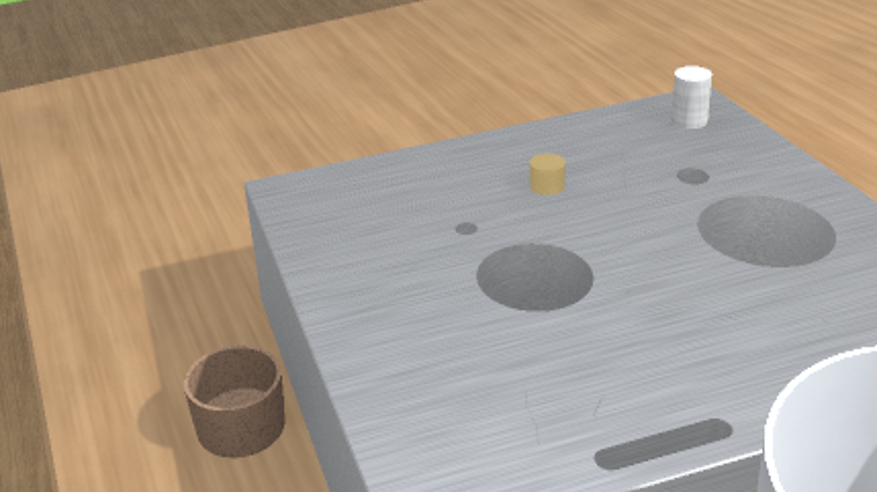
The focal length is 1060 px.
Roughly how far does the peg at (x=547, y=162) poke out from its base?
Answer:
About 0.4 in
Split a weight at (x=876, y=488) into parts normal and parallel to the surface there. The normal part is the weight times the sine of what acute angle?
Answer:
About 3°
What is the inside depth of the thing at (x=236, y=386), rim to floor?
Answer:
About 0.7 in
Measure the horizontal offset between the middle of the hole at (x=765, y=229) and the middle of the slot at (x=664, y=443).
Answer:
About 4.1 in
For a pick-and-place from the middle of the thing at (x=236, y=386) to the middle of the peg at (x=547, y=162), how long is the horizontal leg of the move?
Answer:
About 4.7 in
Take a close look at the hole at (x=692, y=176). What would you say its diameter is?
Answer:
About 0.4 in
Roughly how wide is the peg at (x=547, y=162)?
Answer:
About 0.5 in
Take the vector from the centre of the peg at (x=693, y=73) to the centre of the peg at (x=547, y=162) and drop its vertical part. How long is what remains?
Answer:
About 2.8 in
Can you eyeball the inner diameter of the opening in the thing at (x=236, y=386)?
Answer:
About 1.1 in
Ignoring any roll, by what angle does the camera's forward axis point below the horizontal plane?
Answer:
About 34°
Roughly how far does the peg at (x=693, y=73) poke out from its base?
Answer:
About 0.8 in
